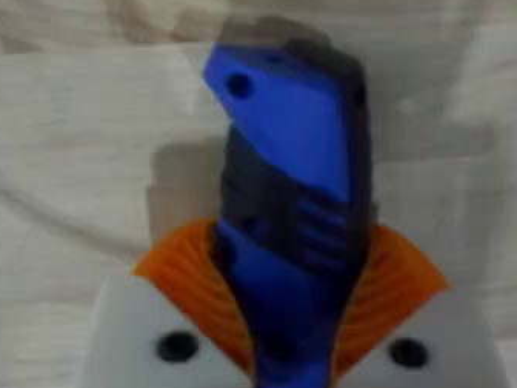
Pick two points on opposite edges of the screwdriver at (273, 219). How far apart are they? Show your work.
Physical size ≈ 5.0 cm
Edge pixels: (217, 223), (370, 214)
Size in the image = sqrt((370 - 217)^2 + (223 - 214)^2) = 153 px
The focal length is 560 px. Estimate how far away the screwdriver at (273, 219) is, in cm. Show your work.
Distance = focal length * physical size / size in the image = 560 * 5.0 / 153 = 18.3 cm
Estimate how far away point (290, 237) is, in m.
0.179
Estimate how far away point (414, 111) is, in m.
0.184
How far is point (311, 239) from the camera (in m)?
0.178
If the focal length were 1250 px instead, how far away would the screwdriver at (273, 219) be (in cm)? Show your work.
Distance = focal length * physical size / size in the image = 1250 * 5.0 / 153 = 40.8 cm
